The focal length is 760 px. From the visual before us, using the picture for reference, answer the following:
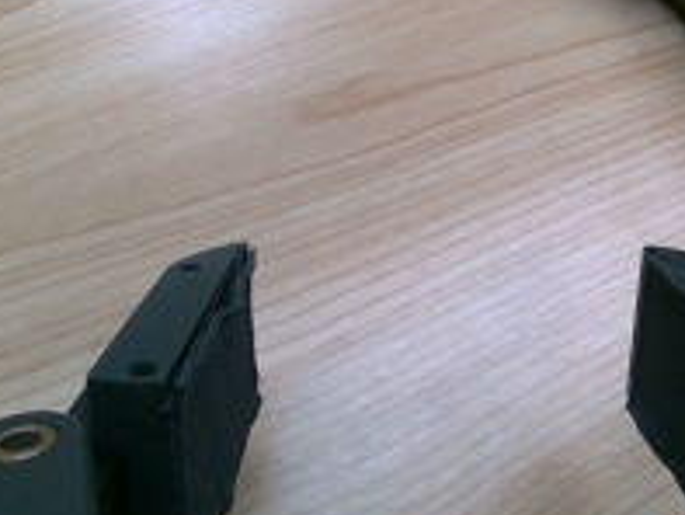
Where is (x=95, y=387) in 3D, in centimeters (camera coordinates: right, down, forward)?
(-2.3, 1.2, 7.0)

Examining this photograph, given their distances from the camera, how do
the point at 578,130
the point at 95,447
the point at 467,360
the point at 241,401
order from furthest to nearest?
the point at 578,130 → the point at 467,360 → the point at 241,401 → the point at 95,447

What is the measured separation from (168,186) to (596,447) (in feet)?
0.293

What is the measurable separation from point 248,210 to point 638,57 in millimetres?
95

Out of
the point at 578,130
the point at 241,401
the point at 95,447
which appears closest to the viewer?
the point at 95,447

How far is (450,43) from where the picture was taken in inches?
6.51

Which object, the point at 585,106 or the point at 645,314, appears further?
the point at 585,106

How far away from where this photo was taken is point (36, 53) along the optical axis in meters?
0.157

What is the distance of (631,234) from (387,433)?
0.062 m

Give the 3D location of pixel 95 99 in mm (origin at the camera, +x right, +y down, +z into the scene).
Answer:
(-49, -31, 152)

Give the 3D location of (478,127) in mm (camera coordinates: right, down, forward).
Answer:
(28, -27, 154)

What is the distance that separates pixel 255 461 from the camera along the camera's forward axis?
11.9cm

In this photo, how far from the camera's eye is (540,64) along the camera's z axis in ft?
0.537

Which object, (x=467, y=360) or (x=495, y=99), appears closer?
(x=467, y=360)

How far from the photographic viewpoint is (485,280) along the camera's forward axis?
13.7cm

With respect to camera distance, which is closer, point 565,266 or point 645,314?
point 645,314

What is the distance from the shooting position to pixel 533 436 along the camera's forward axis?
4.83 inches

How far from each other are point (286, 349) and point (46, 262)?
45mm

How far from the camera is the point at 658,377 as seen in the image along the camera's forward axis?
0.293 ft

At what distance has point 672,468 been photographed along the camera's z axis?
8.6 cm

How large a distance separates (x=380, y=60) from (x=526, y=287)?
0.059m

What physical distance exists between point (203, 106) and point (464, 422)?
0.264 feet

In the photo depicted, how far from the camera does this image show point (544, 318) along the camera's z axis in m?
0.133
